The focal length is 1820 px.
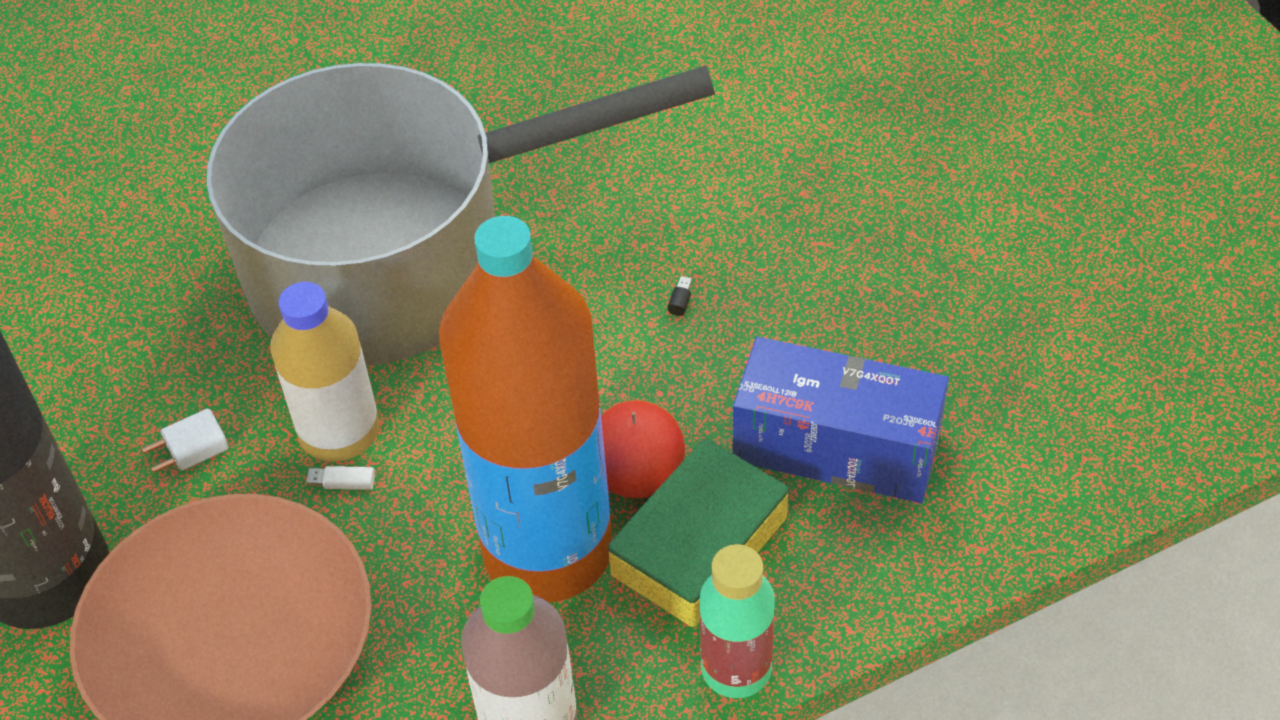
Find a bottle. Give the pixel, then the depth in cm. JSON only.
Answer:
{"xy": [528, 416], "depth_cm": 103.6}

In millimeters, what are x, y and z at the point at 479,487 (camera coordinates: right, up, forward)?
(-98, -78, 1115)

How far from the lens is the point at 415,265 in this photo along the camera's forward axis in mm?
1258

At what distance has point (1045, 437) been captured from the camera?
1264mm

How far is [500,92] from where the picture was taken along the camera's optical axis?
1.50 metres

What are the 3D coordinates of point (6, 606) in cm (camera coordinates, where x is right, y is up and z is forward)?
(-41.0, -16.0, 117.8)

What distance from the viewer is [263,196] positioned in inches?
54.82

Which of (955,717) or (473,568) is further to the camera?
(955,717)

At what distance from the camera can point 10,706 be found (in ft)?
3.82

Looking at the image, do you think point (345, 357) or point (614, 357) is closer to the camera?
point (345, 357)

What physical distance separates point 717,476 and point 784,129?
1.205ft

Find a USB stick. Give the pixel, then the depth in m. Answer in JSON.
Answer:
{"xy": [342, 478], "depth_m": 1.254}

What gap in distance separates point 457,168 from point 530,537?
37.8cm

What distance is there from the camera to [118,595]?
1185 millimetres

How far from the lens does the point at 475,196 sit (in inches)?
50.17

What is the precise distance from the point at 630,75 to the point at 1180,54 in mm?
453

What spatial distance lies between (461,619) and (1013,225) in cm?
52.3

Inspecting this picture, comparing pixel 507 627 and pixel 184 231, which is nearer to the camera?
pixel 507 627

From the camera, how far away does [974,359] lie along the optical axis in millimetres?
1309
